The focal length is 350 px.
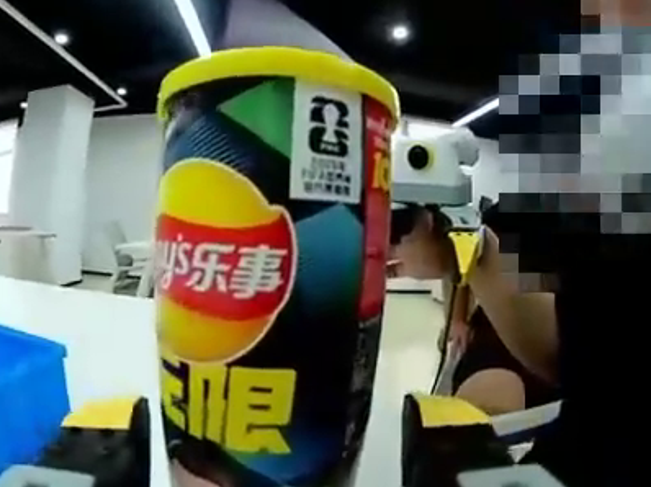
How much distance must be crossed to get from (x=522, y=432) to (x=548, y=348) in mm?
173

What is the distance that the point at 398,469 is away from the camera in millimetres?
215

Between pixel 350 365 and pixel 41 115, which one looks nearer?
pixel 350 365

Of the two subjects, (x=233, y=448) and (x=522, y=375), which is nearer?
(x=233, y=448)

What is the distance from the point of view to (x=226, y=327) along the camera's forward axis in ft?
0.216

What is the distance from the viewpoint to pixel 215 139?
0.212ft

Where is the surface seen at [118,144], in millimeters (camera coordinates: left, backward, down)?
(2995, -4247, -1465)

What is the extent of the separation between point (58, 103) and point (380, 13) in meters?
3.980

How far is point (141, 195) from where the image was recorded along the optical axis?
425.9cm

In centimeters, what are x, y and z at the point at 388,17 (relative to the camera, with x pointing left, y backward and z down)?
(-64.5, -260.4, -202.4)

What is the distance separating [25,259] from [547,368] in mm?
3824

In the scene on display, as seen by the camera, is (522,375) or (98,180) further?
(98,180)

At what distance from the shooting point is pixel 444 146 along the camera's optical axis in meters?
0.289

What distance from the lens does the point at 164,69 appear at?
3579 millimetres

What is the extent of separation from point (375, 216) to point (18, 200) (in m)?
4.908

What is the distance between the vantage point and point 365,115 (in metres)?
0.073

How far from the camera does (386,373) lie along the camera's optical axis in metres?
2.115
